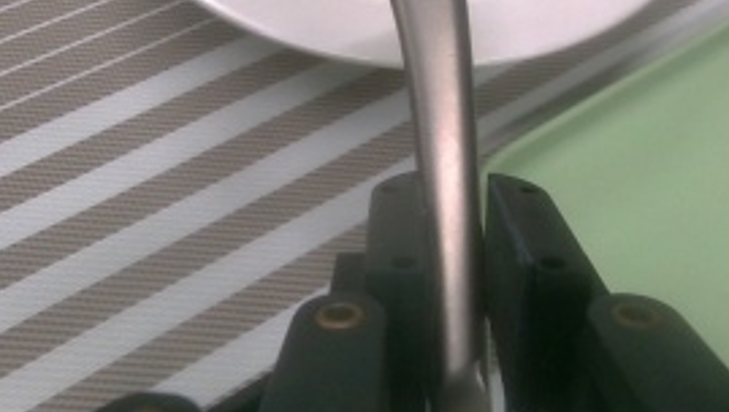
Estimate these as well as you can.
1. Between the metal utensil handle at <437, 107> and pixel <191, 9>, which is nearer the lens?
the metal utensil handle at <437, 107>
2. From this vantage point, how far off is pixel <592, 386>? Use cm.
6.8 cm
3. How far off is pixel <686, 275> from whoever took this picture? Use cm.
17.2 cm
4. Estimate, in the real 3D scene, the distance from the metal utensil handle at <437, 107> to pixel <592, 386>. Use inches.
2.0 in
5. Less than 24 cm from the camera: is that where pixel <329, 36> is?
yes
